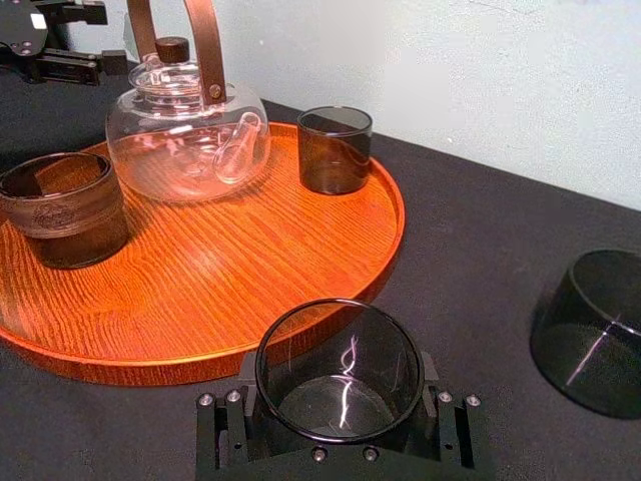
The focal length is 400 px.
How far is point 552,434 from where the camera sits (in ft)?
0.630

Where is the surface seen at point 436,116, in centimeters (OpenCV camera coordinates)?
(12.9, -14.8, 44.8)

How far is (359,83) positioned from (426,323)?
347mm

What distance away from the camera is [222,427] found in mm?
150

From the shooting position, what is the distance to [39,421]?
19.3 centimetres

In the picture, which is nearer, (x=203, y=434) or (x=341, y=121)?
(x=203, y=434)

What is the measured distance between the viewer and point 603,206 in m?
0.361

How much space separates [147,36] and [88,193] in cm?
18.8

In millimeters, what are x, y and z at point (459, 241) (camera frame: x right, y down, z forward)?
(110, -5, 316)

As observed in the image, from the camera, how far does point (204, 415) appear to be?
5.74 inches

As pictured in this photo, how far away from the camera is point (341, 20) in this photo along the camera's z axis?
0.464 m

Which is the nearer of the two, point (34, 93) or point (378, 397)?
point (378, 397)

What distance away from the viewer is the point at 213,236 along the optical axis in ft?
1.020

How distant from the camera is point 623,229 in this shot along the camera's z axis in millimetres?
333

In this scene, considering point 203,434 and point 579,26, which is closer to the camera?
point 203,434

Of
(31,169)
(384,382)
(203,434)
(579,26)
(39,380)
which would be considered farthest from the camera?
(579,26)

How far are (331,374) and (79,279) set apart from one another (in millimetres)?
187

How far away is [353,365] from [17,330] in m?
0.198

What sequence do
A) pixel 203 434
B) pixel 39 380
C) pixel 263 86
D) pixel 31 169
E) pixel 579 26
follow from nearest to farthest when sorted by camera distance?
pixel 203 434 < pixel 39 380 < pixel 31 169 < pixel 579 26 < pixel 263 86

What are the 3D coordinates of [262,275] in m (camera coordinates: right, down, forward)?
(-0.042, 0.020, 0.276)

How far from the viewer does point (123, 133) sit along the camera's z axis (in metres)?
0.317

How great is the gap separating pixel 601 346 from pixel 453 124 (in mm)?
316

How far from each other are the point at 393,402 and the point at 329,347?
0.040m
